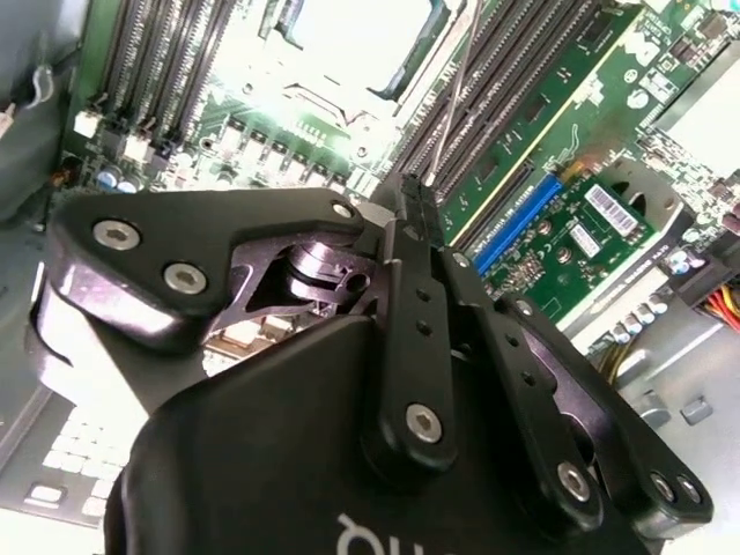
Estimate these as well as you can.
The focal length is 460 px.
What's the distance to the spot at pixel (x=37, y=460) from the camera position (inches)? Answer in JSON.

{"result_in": 6.2}

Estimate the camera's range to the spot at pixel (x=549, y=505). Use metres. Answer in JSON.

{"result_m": 0.067}

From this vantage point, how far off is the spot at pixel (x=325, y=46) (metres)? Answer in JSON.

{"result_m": 0.177}

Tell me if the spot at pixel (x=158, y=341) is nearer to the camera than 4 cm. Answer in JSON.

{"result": false}

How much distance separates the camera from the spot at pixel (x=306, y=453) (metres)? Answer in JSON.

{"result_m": 0.062}

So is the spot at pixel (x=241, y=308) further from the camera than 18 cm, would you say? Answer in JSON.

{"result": false}

